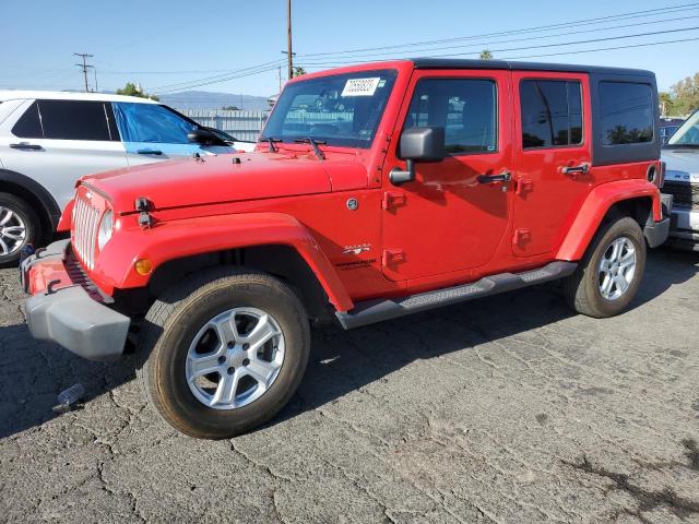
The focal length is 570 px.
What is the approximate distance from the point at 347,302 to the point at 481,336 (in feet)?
5.47

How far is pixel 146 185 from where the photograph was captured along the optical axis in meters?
2.89

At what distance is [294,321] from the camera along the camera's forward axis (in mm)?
3049

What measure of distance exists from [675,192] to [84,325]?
20.5 ft

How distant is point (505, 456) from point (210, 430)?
1501mm

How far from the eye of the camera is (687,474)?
278cm

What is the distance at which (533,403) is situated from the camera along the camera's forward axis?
3.45 m

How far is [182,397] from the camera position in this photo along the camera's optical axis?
2814 mm

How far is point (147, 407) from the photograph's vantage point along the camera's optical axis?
130 inches

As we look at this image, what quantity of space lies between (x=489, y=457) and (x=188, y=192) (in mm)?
2018

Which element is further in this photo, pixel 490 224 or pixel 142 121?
pixel 142 121

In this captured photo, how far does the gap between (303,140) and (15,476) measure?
252 centimetres

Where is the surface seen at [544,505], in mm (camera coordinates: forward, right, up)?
(2545, 863, -1081)

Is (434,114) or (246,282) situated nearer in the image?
(246,282)

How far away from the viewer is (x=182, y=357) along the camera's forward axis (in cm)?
280

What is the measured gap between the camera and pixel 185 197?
9.41ft

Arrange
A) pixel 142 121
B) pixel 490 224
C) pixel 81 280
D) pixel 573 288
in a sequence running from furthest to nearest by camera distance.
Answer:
pixel 142 121 → pixel 573 288 → pixel 490 224 → pixel 81 280

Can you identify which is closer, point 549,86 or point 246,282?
point 246,282

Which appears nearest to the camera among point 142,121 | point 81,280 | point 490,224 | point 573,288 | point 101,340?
point 101,340

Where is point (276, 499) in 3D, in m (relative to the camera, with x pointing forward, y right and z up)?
(2.56, -0.32, -1.06)

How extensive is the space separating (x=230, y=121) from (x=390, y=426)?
55.1ft

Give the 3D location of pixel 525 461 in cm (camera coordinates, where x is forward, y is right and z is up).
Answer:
(287, 88, -100)

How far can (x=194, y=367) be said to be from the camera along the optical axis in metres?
2.89
